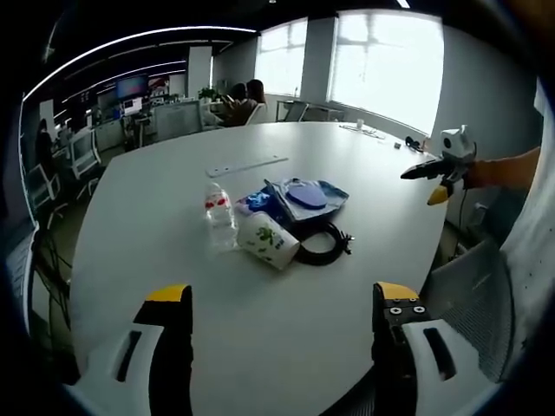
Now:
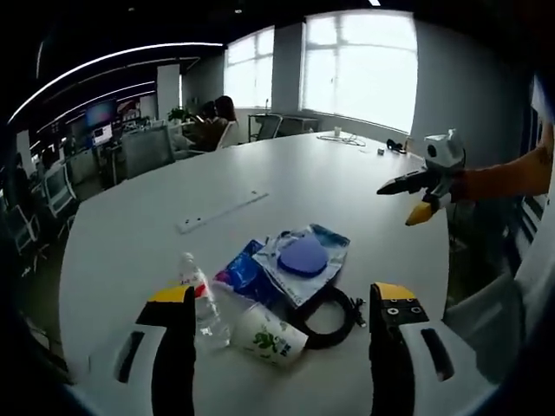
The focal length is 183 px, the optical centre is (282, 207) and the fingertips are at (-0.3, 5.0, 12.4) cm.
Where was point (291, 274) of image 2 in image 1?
[295, 203]
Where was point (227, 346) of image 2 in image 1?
[234, 248]
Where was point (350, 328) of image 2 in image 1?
[339, 253]
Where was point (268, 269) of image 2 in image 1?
[277, 194]
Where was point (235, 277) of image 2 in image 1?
[251, 202]
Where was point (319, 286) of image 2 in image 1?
[316, 214]
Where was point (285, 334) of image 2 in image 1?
[282, 233]
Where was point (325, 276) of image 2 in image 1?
[322, 211]
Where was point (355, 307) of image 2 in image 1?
[344, 239]
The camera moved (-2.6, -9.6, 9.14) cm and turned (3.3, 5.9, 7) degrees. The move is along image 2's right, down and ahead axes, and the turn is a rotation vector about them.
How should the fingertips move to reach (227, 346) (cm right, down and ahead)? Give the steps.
In image 1: (234, 248)
Lens distortion: too large to triangulate
Depth ≈ 20.0 cm
Right of the camera ≈ -8.0 cm
Down from the camera ≈ 20.2 cm
From the fingertips = (right, down, depth) - fingertips = (-8.0, 20.2, 20.0) - (-0.3, 5.0, 12.4) = (-7.7, 15.2, 7.6) cm
Between the fingers? no
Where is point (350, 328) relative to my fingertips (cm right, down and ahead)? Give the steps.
In image 1: (339, 253)
Lens distortion: too large to triangulate
Depth ≈ 22.4 cm
Right of the camera ≈ 10.5 cm
Down from the camera ≈ 18.7 cm
From the fingertips = (right, down, depth) - fingertips = (10.5, 18.7, 22.4) - (-0.3, 5.0, 12.4) = (10.8, 13.7, 10.0) cm
Between the fingers? no
